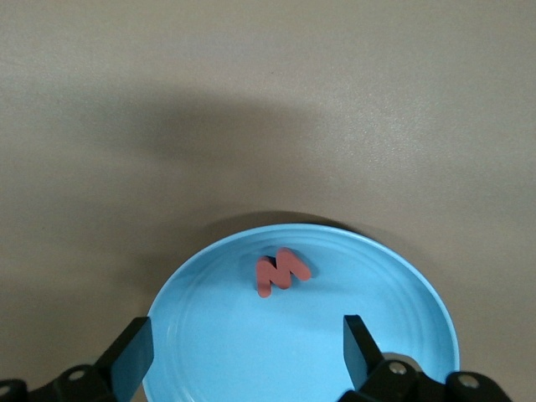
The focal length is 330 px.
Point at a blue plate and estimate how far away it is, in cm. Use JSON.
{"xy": [229, 343], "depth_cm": 22.2}
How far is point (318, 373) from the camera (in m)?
0.23
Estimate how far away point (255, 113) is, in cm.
19.2
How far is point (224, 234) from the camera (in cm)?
21.0
